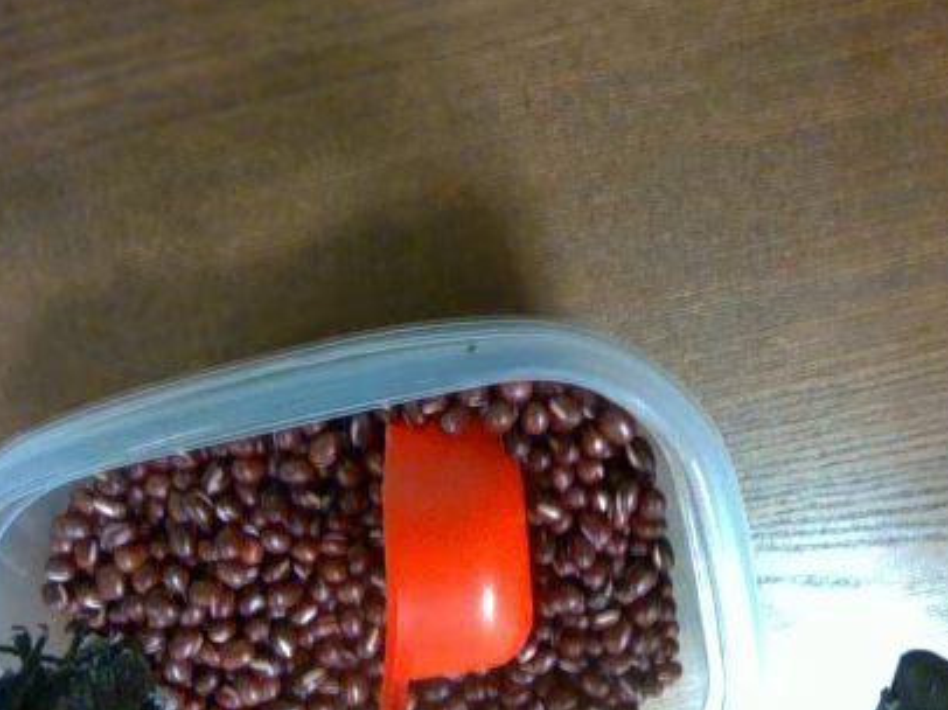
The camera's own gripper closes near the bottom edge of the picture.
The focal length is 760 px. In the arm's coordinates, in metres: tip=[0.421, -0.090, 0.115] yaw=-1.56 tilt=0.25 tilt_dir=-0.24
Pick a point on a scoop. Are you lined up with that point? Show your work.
Scoop: at (458, 601)
Where the gripper would land: (511, 522)
Gap right in the picture ≈ -0.010 m
Gap up in the picture ≈ -0.014 m
Picture right, in the arm's axes = (cos(yaw), sin(yaw)) = (cos(-1.56), sin(-1.56)) = (0.011, -1.000)
Picture up, in the arm's axes = (-sin(yaw), cos(yaw)) = (1.000, 0.011)
Move = gap right * picture right + gap up * picture up = -0.010 * (0.011, -1.000) + (-0.014) * (1.000, 0.011) = (-0.014, 0.010) m
New position = tip + move = (0.421, -0.090) + (-0.014, 0.010) = (0.407, -0.080) m
Length of the move = sqrt((-0.014)^2 + 0.010^2) = 0.017 m
Lined up (within 0.02 m)? 0.017 < 0.02, so yes
